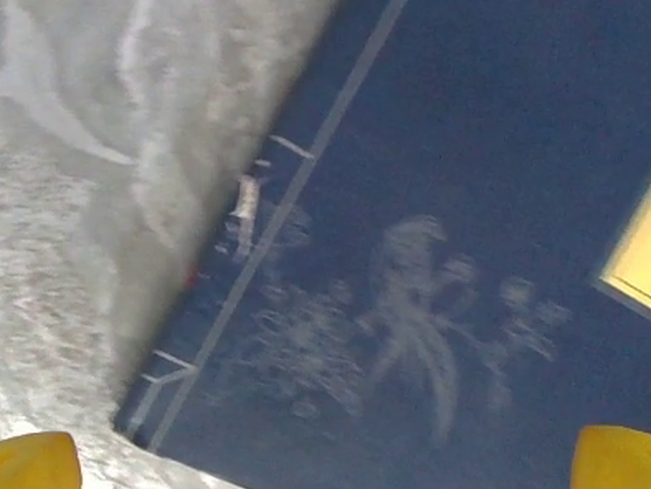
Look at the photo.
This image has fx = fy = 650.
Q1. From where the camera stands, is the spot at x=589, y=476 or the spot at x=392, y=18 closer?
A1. The spot at x=589, y=476 is closest.

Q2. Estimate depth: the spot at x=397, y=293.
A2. The depth is 14.2 cm.

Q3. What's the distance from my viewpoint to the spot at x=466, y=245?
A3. That's 14.4 cm.

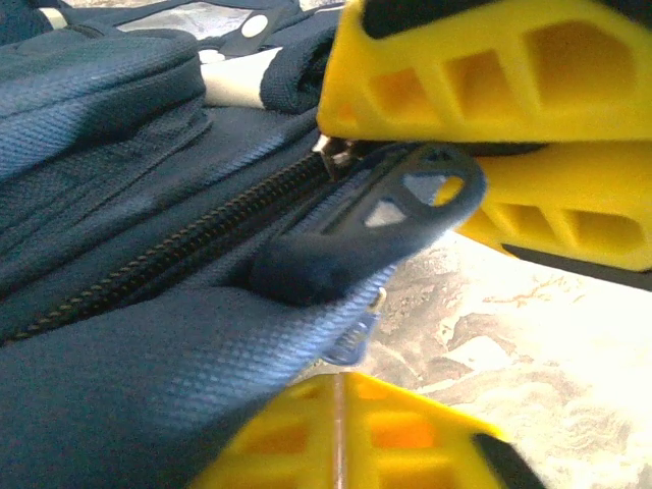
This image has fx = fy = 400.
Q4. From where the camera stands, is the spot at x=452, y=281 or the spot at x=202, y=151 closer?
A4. The spot at x=202, y=151 is closest.

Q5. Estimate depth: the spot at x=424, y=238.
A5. The depth is 6.0 cm.

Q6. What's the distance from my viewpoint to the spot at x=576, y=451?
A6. That's 19.8 cm.

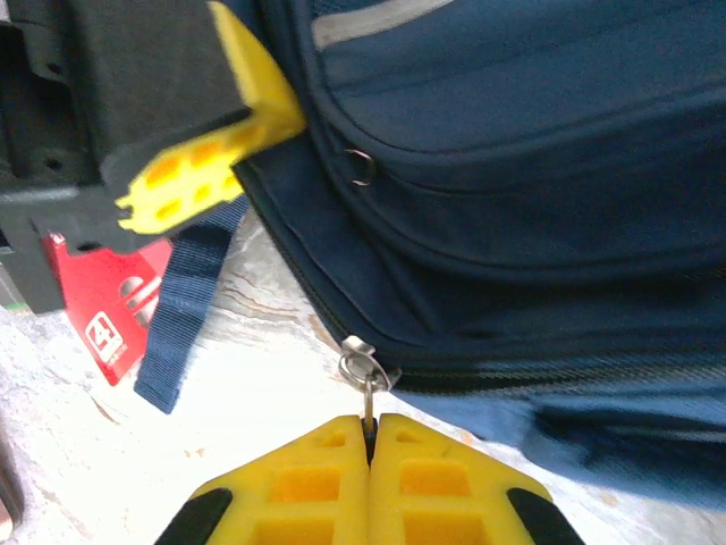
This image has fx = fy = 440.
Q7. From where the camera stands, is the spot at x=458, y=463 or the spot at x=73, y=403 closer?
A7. The spot at x=458, y=463 is closest.

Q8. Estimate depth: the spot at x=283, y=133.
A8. The depth is 12.0 cm.

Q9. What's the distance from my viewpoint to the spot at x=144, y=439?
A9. That's 22.7 cm.

